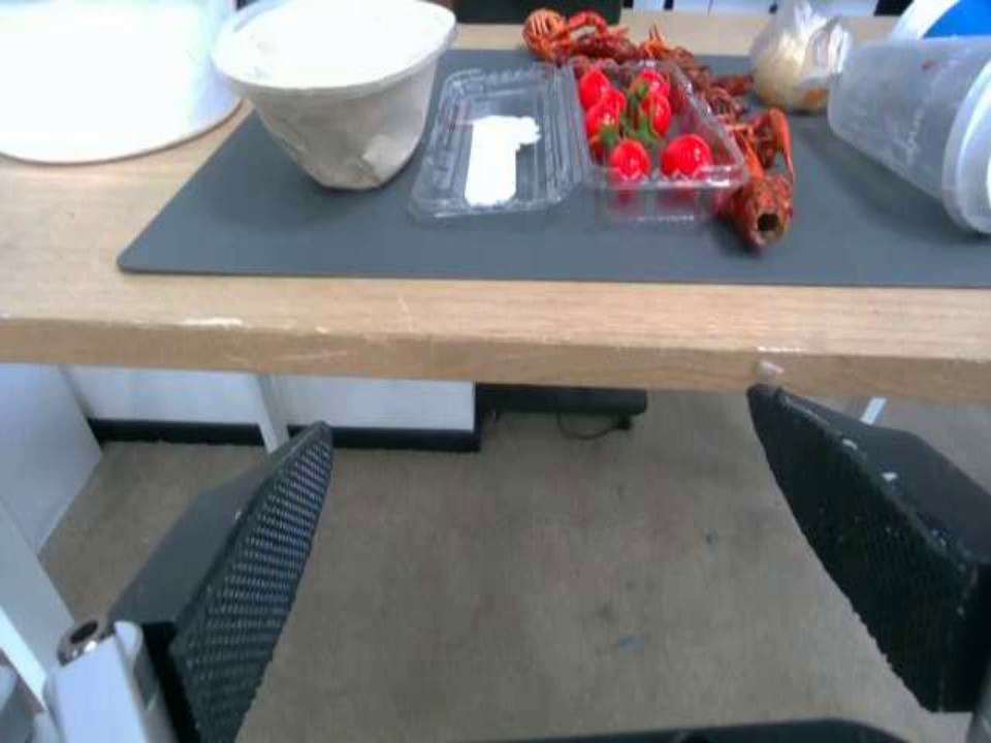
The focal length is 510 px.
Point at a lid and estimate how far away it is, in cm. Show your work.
Pixel: (501, 151)
Edges: (426, 145), (583, 134)
Size in the image = √((583 - 426)² + (145 - 134)²) = 157 px
Real size ≈ 12.1 cm
Depth = focal length × real size / size in the image = 510 × 12.1 / 157 = 39.3 cm
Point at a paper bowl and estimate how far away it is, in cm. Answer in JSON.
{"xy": [370, 50], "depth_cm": 41.4}
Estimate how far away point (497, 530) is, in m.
1.149
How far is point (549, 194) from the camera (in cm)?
32.8
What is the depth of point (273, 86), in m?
0.272
